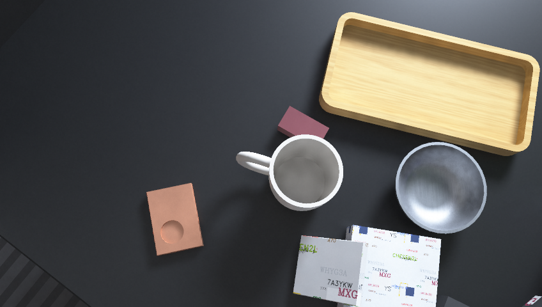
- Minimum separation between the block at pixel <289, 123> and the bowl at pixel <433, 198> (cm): 8.4
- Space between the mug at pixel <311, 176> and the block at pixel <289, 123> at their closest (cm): 0.8
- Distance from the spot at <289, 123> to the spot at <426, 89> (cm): 16.4
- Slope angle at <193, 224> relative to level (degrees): 0
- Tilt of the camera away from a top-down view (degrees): 13
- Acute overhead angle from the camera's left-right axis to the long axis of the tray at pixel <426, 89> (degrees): 14
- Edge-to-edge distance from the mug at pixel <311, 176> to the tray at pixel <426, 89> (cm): 5.5
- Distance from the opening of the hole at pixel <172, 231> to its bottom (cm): 0.4
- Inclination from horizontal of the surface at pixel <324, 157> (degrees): 87
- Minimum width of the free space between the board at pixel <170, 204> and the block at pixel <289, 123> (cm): 11.1
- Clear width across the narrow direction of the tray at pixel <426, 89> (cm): 10.1
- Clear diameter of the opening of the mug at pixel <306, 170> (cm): 6.3
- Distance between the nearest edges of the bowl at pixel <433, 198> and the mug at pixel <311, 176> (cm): 6.4
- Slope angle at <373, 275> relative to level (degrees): 0
